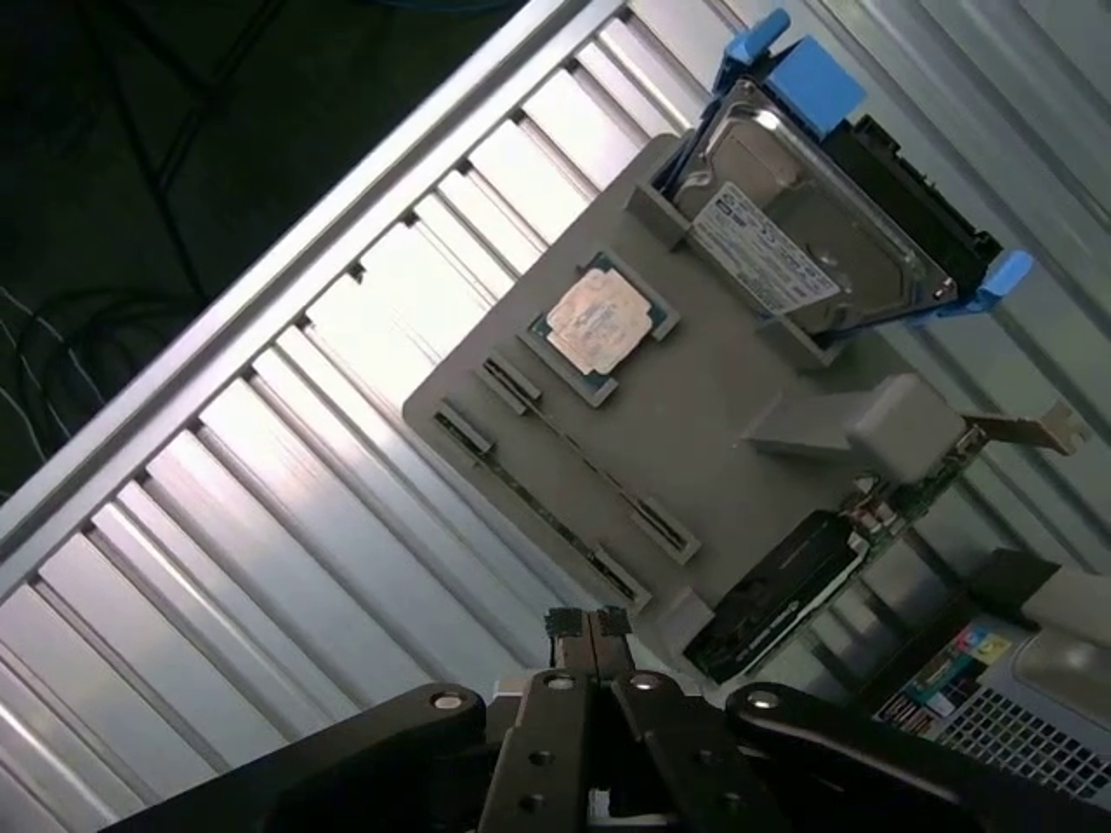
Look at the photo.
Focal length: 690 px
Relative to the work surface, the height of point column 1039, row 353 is zero millimetres.
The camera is three hundred sixty-eight millimetres above the work surface.
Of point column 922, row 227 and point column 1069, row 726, point column 1069, row 726 is lower.
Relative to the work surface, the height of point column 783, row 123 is one hundred fifty-four millimetres.
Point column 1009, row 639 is forty-seven millimetres above the work surface.
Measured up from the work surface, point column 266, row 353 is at zero millimetres.
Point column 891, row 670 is nineteen millimetres above the work surface.
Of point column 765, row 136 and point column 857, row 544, point column 765, row 136 is higher.
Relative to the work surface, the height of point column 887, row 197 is one hundred fifty-five millimetres.
